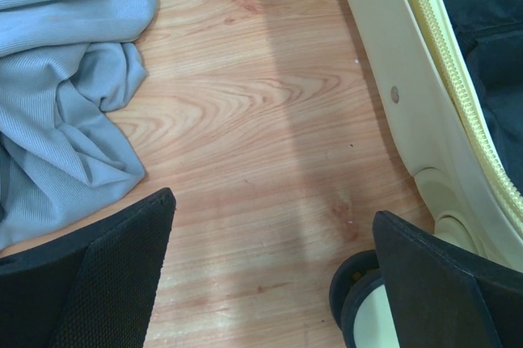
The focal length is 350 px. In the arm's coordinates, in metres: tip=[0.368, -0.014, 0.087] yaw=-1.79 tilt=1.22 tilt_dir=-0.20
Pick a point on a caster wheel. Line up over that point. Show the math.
Caster wheel: pixel (361, 262)
Where the gripper would land: (277, 238)
Error right in the picture ≈ 0.048 m
Error up in the picture ≈ -0.015 m
Picture right, in the arm's axes = (cos(yaw), sin(yaw)) = (cos(-1.79), sin(-1.79)) = (-0.217, -0.976)
Picture up, in the arm's axes = (-sin(yaw), cos(yaw)) = (0.976, -0.217)
Move = error right × picture right + error up × picture up = 0.048 × (-0.217, -0.976) + (-0.015) × (0.976, -0.217) = (-0.025, -0.044) m
Goal = tip + move = (0.368, -0.014) + (-0.025, -0.044) = (0.343, -0.058) m
Distance to move = √((-0.025)² + (-0.044)²) = 0.051 m
Lined up already (within 0.02 m)? 0.051 ≥ 0.02, so no
